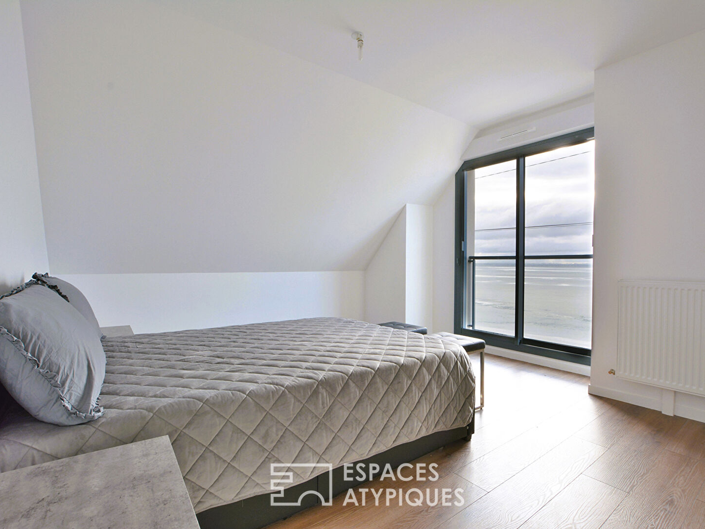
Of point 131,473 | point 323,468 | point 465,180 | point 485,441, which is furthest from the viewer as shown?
point 465,180

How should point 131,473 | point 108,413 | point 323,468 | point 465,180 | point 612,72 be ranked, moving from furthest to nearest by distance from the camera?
point 465,180, point 612,72, point 323,468, point 108,413, point 131,473

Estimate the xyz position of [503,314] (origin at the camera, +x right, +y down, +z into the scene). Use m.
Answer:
(1.73, 0.57, 4.17)

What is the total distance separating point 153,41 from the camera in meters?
2.36

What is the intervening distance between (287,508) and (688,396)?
2.74 meters

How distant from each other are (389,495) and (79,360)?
138 centimetres

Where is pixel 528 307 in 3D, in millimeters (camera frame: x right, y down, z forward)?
(1904, 461, 3905)

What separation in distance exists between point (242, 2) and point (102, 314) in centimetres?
294

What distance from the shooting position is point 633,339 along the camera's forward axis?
267 centimetres

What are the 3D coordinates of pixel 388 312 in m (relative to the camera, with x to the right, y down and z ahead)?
(0.48, 0.62, 4.82)

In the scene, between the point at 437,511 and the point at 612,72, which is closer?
the point at 437,511

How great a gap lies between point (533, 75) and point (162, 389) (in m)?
3.37

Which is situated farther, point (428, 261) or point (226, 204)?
point (428, 261)

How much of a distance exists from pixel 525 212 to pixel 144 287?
3990mm

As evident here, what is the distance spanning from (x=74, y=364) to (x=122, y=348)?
94 cm

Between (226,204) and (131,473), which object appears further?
(226,204)

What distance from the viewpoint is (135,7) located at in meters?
2.21

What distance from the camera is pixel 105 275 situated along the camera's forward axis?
3.55 meters

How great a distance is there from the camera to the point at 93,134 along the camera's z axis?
8.65ft

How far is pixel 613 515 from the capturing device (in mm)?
1523

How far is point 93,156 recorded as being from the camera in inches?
108

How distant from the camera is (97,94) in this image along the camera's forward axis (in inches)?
97.2

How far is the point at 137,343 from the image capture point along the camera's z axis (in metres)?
2.18
